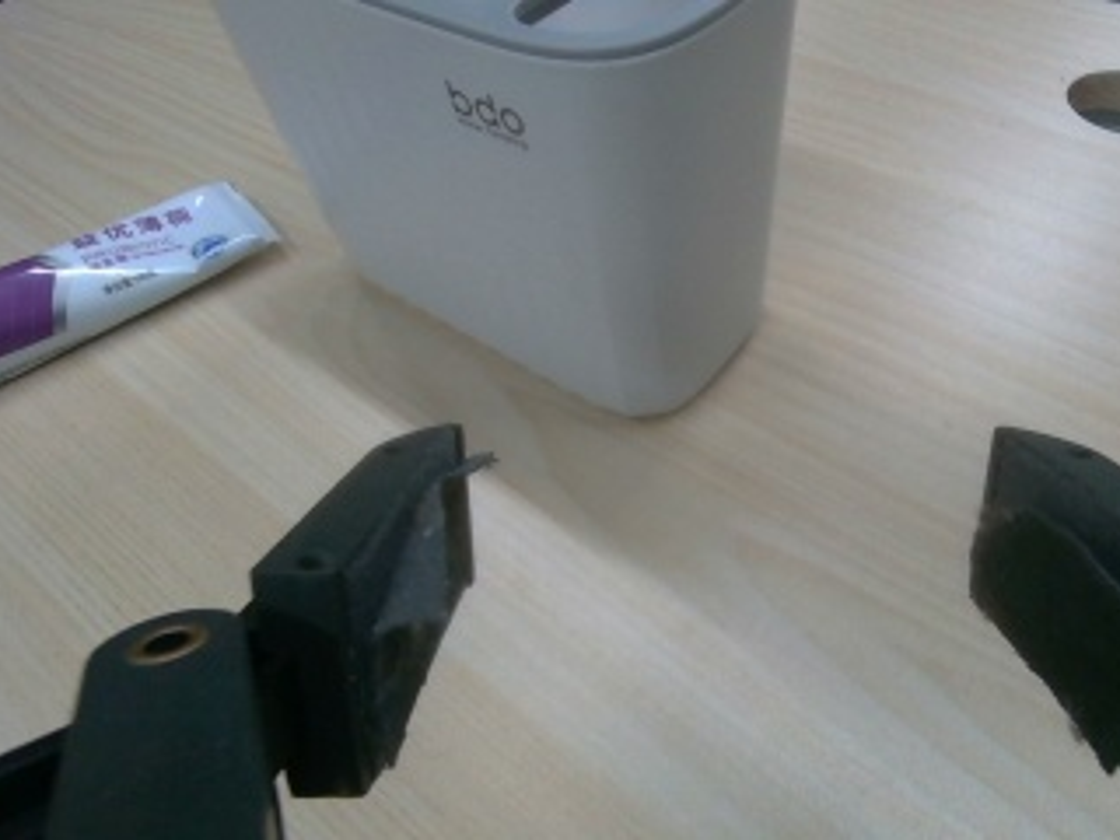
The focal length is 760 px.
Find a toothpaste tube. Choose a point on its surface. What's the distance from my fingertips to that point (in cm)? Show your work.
Where the fingertips would meet: pixel (713, 464), depth ≈ 11.2 cm
Toothpaste tube: pixel (12, 316), depth ≈ 24.0 cm
Forward = object depth − fingertip depth = 24.0 − 11.2 = 12.8 cm
Right of the fingertips ≈ -21.2 cm
Down from the fingertips ≈ -3.9 cm
Straight-line distance = √(forward² + right² + down²) = √(12.8² + (-21.2)² + (-3.9)²) = 25.1 cm
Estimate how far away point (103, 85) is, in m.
0.36
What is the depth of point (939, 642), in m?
0.18
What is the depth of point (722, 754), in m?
0.17
